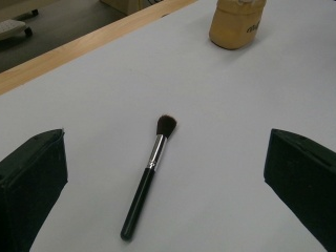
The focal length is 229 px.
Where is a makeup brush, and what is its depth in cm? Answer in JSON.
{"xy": [148, 178], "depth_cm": 24.3}
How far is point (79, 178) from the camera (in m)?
0.259
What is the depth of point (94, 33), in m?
0.502
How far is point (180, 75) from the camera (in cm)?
35.9
